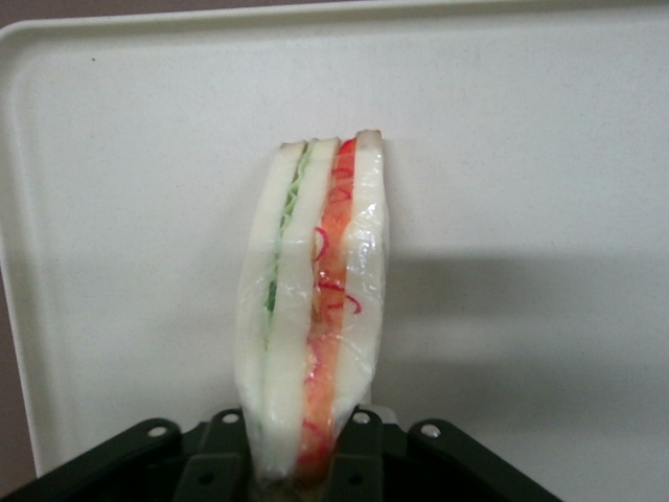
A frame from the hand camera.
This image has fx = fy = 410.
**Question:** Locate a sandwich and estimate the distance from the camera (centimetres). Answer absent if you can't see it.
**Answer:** <315, 303>, 12.6 cm

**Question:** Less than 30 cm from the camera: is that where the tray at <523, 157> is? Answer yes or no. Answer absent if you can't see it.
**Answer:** yes

